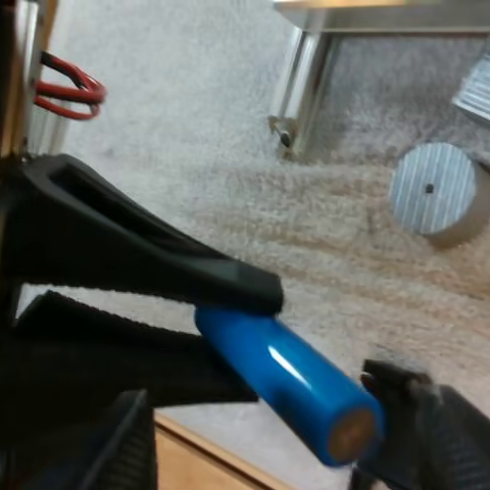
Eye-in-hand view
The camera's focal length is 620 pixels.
1. Is the blue cylinder nearer the camera than the ribbed metal disc at column 442, row 194, or is it the reverse?
the blue cylinder
2. longest dimension the blue cylinder
Roughly is fine.
roughly 48 millimeters
3. How wide is the blue cylinder from the gripper's point of view? Roughly is fine.
roughly 17 millimeters
